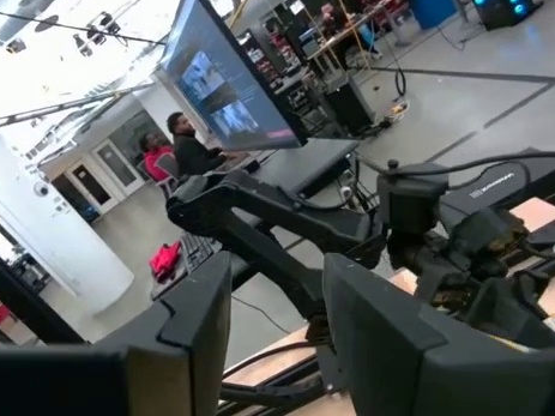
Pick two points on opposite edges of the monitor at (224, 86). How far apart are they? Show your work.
Real span ≈ 41.1 cm
Opposite edges: (175, 21), (271, 147)
Span in pixels = √((271 − 175)² + (147 − 21)²) = 158 px
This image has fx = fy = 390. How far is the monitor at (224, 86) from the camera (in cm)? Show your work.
Depth = focal length × real span ÷ span in pixels = 390 × 41.1 ÷ 158 = 101.4 cm
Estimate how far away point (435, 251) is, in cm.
43.7
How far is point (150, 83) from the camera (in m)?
5.155
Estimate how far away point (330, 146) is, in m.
1.191
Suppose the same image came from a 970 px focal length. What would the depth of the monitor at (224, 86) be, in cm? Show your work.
Depth = focal length × real span ÷ span in pixels = 970 × 41.1 ÷ 158 = 252.3 cm
